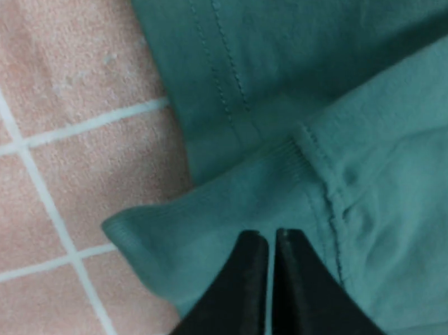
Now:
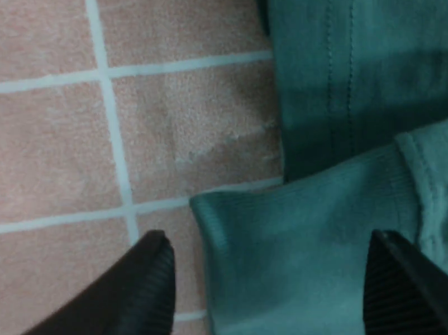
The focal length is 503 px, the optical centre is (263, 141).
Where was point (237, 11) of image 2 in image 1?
out of view
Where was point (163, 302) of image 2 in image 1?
on the gripper
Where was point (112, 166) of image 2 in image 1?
out of view
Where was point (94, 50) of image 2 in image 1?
out of view
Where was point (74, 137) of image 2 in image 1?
out of view
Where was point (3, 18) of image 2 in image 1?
out of view
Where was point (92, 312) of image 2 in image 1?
on the gripper
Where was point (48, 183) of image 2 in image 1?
out of view
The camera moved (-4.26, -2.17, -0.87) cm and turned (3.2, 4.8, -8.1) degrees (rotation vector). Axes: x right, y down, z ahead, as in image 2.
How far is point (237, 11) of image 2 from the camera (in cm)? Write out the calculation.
In image 1: out of view, so can't triangulate
Depth ≈ 13.8 cm
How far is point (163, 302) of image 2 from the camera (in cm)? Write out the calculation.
In image 1: it moves with the camera, so can't triangulate
Depth ≈ 10.5 cm
